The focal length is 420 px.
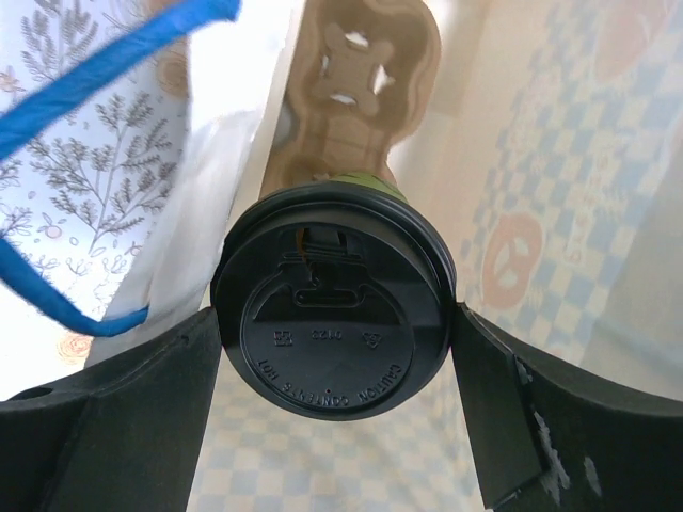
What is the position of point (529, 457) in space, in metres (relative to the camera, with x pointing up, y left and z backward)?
(-0.040, -0.039, -0.085)

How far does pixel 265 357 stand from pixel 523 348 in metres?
0.08

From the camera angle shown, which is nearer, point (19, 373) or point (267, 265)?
point (267, 265)

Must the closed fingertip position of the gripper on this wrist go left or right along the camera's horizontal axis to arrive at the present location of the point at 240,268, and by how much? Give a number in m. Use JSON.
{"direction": "left", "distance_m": 0.031}

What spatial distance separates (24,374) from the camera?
317 mm

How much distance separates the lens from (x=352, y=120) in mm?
318

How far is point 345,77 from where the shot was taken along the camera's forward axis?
323 mm

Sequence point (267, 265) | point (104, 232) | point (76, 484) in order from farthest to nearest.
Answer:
point (104, 232) → point (267, 265) → point (76, 484)

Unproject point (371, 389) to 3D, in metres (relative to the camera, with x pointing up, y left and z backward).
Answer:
(-0.044, -0.010, -0.142)

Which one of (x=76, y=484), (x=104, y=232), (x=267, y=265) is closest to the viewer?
(x=76, y=484)

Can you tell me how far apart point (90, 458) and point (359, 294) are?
0.08m

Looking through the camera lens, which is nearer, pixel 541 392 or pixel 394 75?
pixel 541 392

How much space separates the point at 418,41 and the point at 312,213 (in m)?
0.23

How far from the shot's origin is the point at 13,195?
0.27m

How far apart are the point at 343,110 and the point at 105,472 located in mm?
294

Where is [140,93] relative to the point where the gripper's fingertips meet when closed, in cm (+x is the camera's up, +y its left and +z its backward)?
(13.3, 13.5, -13.2)

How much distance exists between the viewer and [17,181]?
0.27 meters

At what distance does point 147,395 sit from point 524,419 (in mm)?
80

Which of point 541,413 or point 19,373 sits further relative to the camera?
point 19,373

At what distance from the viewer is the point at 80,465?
66 mm

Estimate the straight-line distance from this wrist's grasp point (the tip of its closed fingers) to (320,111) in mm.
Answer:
216

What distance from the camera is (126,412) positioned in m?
0.08

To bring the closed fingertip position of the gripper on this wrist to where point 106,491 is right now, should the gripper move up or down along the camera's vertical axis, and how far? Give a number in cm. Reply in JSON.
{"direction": "down", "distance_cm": 2.2}

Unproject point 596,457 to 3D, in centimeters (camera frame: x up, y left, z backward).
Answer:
(-3.0, -3.9, -6.3)

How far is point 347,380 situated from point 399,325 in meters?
0.03

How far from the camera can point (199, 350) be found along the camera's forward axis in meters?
0.12

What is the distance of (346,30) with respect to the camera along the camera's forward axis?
0.31 metres
